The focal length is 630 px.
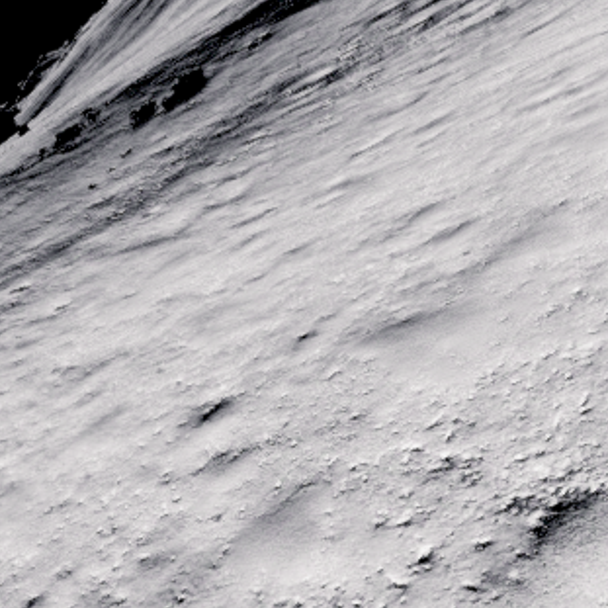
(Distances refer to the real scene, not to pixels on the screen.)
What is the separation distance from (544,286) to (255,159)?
1287cm

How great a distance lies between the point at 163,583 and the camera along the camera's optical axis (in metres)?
5.33

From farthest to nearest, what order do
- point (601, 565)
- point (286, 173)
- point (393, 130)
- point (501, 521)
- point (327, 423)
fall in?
point (286, 173), point (393, 130), point (327, 423), point (501, 521), point (601, 565)

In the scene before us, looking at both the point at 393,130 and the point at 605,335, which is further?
the point at 393,130

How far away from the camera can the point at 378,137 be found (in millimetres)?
14225

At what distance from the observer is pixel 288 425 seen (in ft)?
21.3

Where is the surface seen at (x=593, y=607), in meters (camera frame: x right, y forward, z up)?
(1.46, 3.65, -1.58)

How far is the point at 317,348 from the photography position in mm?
7530

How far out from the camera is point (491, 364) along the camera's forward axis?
19.1ft

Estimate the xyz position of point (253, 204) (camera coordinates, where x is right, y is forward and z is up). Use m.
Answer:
(-1.29, 14.67, 2.35)

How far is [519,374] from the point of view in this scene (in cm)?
555

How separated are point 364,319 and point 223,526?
305cm

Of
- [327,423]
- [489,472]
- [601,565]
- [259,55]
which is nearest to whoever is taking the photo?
[601,565]

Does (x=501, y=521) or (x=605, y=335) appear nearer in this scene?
(x=501, y=521)

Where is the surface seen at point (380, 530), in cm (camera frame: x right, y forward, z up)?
(51, 477, -165)

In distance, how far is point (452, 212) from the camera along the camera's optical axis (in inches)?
354

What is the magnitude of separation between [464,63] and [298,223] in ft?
22.4

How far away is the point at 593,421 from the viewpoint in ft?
15.6

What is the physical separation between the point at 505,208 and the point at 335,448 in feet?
13.6

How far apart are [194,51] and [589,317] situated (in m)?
34.9

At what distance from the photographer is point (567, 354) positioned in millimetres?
5470

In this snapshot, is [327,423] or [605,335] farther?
[327,423]

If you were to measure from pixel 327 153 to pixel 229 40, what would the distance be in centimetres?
2241
